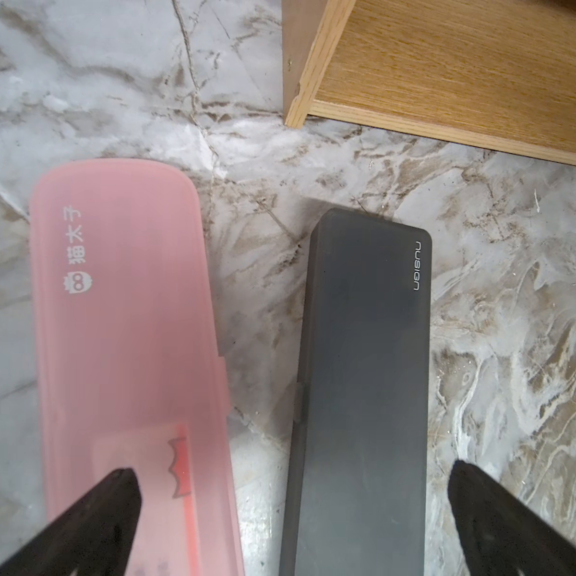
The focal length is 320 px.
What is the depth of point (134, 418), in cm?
14.0
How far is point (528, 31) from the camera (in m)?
0.244
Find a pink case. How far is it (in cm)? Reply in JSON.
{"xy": [132, 375], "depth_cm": 14.2}
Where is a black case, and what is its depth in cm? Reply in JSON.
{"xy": [359, 442], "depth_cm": 15.9}
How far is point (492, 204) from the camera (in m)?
0.239
